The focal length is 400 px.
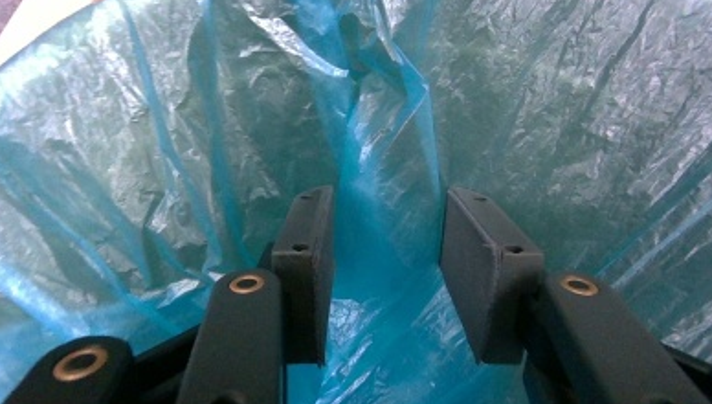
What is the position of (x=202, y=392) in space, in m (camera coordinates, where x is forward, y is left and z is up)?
(0.049, 0.019, -0.024)

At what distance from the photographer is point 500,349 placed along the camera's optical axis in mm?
78

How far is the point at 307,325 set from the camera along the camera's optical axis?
0.254 ft

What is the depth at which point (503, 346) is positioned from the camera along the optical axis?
0.078 metres

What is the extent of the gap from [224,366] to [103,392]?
15mm

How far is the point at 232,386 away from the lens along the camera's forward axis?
5.0 cm

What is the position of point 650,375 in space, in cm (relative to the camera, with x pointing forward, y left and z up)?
(5.1, -3.8, -2.2)

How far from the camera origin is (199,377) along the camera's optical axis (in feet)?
0.168

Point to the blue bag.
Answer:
[191, 125]

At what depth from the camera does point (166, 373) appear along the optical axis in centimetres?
6.6

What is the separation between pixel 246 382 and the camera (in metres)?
0.051

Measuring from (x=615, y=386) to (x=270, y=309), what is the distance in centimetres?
4.9

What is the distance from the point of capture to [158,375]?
6.4cm
